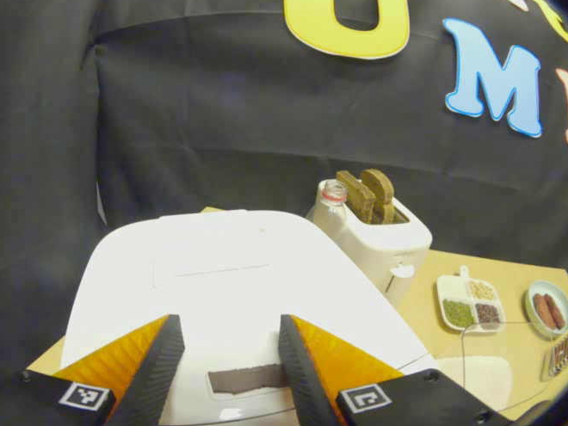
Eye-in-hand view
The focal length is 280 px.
Give me the range from the camera to the spot at 92,163. Give it in inches. Format: JSON
Answer: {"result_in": 22}
Say the depth of the spot at 459,231. Give it in inches. Format: JSON
Answer: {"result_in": 18}
Is distance camera to the spot at 77,142 smaller than 16 inches? Format: JSON
Answer: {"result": false}
Depth of the spot at 113,88 from the viewer? Give it in inches. Format: JSON
Answer: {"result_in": 18}
Tell me the distance between the spot at 89,77 and the spot at 429,170. Give it in inches. Format: JSON
Answer: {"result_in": 29}
